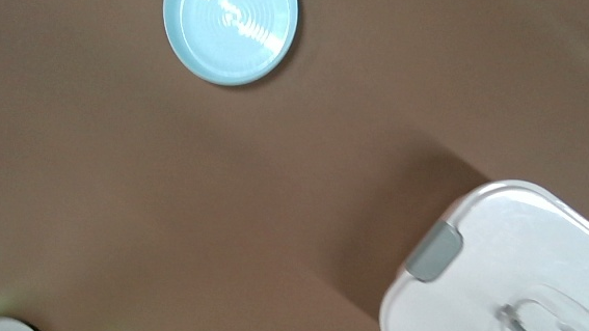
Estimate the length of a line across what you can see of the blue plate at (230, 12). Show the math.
Physical span ≈ 18.2 cm
Edge pixels: (165, 24), (296, 24)
Apparent span = 296 − 165 = 131 px
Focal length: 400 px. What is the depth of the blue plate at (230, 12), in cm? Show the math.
Distance = focal length × physical span / apparent span = 400 × 18.2 / 131 = 55.6 cm
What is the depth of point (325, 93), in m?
0.556
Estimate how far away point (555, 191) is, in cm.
54.5
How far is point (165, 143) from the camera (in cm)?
59.0
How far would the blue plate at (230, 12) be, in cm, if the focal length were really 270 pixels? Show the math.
Distance = focal length × physical span / apparent span = 270 × 18.2 / 131 = 37.5 cm
